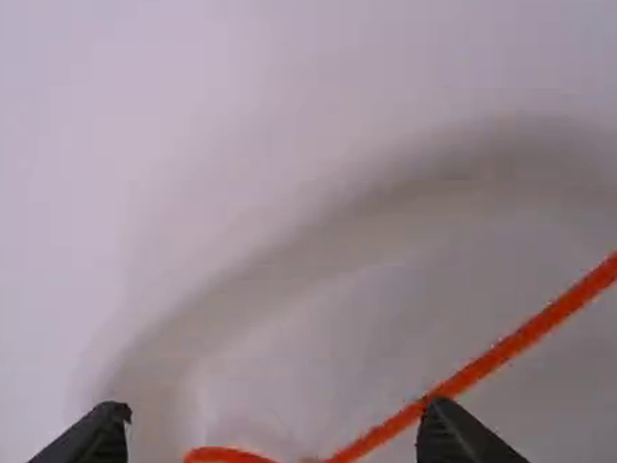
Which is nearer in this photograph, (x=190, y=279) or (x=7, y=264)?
(x=190, y=279)

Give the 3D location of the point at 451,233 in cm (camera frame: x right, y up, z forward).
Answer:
(4.2, -0.1, 16.4)

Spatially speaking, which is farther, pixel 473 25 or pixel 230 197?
pixel 230 197

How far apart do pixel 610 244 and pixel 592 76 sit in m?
0.05

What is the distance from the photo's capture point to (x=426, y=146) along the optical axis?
0.564 feet

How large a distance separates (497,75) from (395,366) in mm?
93

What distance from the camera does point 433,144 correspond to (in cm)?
17.1

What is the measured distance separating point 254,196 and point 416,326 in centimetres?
7.3

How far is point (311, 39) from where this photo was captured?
19.0cm

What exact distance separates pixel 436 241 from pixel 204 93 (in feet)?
0.34

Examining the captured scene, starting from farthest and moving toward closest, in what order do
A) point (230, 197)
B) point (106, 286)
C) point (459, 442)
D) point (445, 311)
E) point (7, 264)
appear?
point (7, 264), point (106, 286), point (230, 197), point (445, 311), point (459, 442)

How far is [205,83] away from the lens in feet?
0.68

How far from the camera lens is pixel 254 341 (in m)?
0.19

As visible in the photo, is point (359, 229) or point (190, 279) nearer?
point (359, 229)

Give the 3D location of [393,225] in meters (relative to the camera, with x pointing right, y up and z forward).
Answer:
(0.025, 0.002, 0.168)

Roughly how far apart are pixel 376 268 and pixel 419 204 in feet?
0.08

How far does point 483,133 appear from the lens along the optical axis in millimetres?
165

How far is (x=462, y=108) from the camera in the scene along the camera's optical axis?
168mm

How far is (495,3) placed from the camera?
165mm

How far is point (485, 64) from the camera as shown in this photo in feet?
0.54

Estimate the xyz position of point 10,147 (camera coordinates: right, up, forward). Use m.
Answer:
(-0.144, 0.041, 0.254)

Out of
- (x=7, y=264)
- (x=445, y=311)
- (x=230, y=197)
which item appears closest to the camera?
(x=445, y=311)
